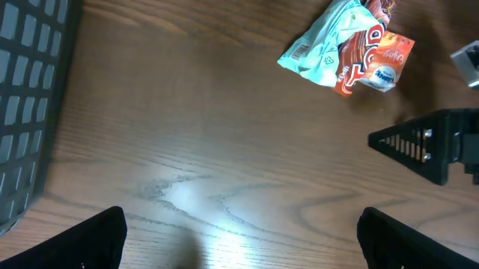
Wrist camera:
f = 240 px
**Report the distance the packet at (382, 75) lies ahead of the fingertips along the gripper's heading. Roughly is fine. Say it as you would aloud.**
Two hundred forty-six millimetres.

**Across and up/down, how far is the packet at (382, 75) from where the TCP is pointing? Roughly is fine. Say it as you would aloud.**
One hundred eighty-three millimetres to the right, three millimetres up.

